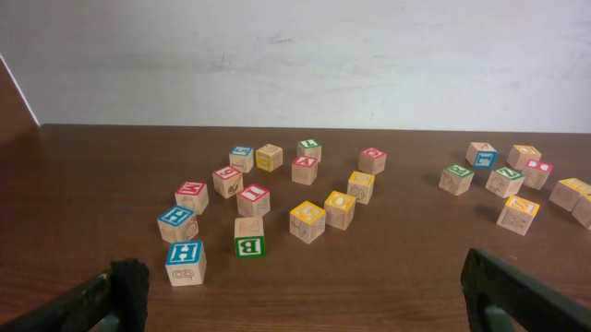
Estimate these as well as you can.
What's the grasp width for the pale-wood cube at <228, 184>? Use cm. Digits only.
3.9
Judging from the image, how far is the small cube at <520, 210> from the pale-wood cube at <228, 184>? Use cm. Digits only.
35.8
Let me know the depth of the pale-wood cube at <228, 184>. Use cm. Digits only.
40.4
Give the depth of the small cube at <520, 210> relative to the camera. Use cm. Digits only.
34.6
